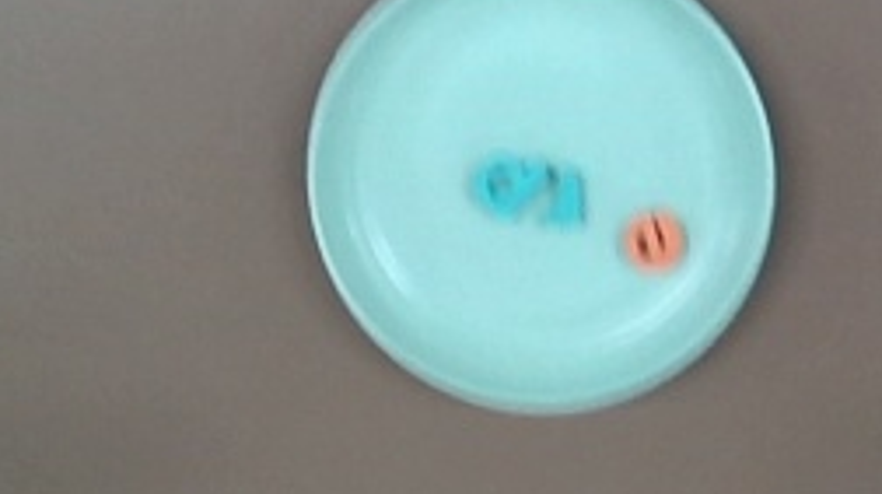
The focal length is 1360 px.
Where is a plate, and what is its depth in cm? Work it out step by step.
Pixel: (540, 134)
Opposite edges: (309, 176), (771, 176)
Size in pixels = 771 - 309 = 462 px
Physical size ≈ 19.8 cm
Depth = focal length · physical size / size in pixels = 1360 · 19.8 / 462 = 58.3 cm
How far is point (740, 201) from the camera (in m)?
0.582
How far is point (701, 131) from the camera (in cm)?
58.7
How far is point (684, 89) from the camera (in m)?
0.586
